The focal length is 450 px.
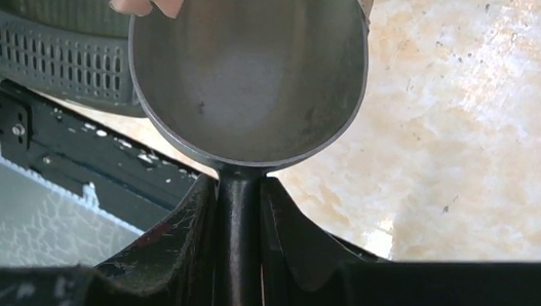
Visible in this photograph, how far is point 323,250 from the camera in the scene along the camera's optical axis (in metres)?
0.09

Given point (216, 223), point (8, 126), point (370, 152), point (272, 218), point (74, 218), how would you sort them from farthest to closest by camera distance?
point (74, 218), point (8, 126), point (370, 152), point (216, 223), point (272, 218)

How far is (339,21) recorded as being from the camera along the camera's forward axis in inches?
6.16

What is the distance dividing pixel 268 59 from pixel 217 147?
0.136ft

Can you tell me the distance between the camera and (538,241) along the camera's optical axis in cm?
40.0

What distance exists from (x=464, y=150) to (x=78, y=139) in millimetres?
416

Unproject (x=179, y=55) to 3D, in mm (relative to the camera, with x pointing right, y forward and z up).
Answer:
(-32, 153, 34)

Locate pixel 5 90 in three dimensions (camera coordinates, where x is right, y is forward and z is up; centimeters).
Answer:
(-32.2, 52.0, 7.5)

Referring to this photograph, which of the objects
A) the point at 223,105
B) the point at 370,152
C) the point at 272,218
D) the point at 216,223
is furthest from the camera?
the point at 370,152

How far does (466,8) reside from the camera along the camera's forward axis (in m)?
0.32

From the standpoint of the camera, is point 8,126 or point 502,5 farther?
point 8,126

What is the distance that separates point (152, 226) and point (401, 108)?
331 millimetres

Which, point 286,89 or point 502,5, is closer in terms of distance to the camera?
point 286,89

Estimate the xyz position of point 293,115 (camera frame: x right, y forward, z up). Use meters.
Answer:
(0.008, 0.153, 0.013)

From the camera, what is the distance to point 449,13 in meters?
0.33

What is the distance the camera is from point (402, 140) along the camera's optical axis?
0.39 m

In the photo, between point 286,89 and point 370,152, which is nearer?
point 286,89

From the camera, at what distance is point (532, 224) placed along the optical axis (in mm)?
394

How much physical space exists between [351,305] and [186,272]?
4.4cm

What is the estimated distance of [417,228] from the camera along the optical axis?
43.3 centimetres

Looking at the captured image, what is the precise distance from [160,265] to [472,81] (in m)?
0.33

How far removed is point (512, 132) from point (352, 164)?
13.5 cm

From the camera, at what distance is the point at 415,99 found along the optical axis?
37.0 cm
